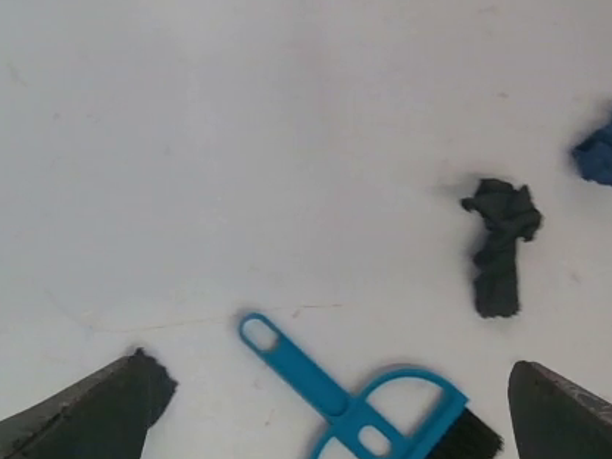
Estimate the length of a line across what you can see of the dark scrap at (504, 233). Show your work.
Physical span ~ 8.3 cm
Edges: (497, 180), (516, 314)
Span in pixels = sqrt((516 - 497)**2 + (314 - 180)**2) = 135 px
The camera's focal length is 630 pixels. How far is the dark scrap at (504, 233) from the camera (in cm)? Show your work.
Depth = focal length * physical span / span in pixels = 630 * 8.3 / 135 = 38.7 cm
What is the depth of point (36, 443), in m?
0.096
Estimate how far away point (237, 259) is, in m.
0.369
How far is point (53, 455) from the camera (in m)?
0.103
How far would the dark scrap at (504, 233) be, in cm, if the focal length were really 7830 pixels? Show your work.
Depth = focal length * physical span / span in pixels = 7830 * 8.3 / 135 = 481.4 cm
